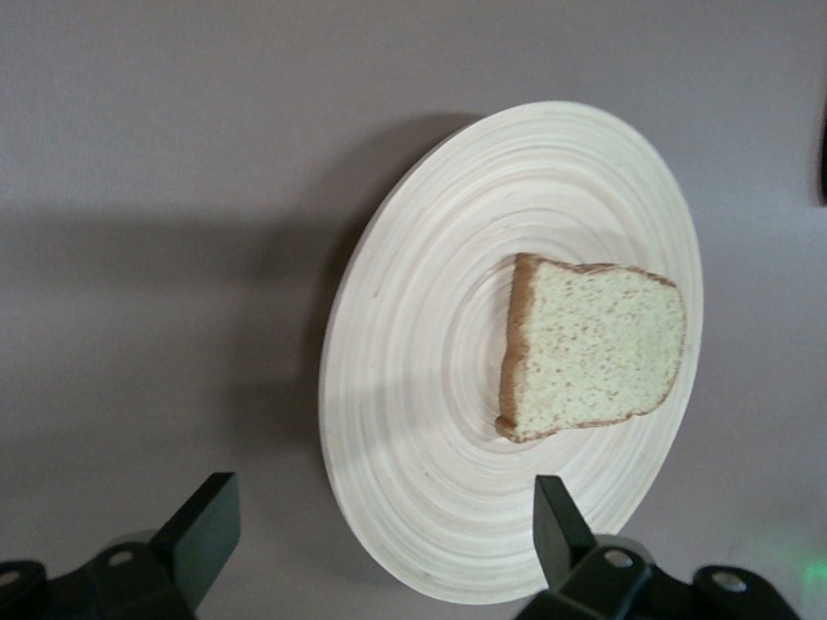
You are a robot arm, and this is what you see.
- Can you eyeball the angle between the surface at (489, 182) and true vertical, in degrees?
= 68
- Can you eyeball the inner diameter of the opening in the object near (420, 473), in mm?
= 289
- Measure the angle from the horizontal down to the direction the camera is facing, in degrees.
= 57
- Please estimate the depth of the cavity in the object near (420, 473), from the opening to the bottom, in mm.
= 31
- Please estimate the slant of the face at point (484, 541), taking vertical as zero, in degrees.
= 76
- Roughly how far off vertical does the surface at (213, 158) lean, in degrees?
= 90
